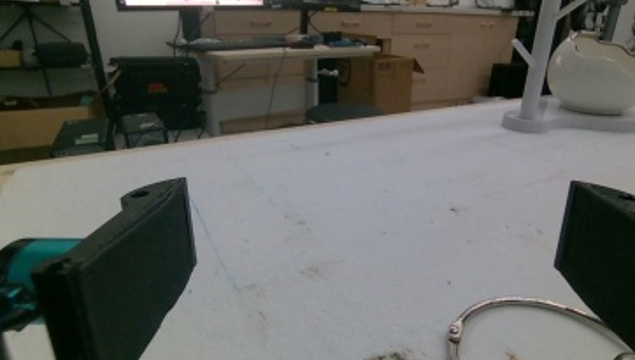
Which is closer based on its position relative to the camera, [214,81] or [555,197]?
[555,197]

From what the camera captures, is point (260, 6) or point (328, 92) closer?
point (260, 6)

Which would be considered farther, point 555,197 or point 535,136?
point 535,136

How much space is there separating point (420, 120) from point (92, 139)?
4.162 ft

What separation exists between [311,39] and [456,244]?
1.588 meters

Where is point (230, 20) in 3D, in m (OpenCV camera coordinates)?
(-0.525, -0.972, 2.326)

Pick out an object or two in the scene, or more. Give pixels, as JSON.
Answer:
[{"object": "ring", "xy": [527, 332]}]

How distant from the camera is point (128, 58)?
2461 mm

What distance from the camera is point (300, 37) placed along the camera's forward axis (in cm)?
169.1

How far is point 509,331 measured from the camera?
17.5cm

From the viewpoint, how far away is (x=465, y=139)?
1.463 feet

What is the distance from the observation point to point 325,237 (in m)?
0.252

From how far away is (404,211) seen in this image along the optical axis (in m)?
0.283

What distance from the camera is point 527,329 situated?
0.577 feet

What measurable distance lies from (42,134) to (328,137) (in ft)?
7.111

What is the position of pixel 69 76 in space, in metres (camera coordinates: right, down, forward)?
(-1.615, -0.677, 2.543)

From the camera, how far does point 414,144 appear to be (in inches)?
16.83

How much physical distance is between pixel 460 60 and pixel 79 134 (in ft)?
8.854
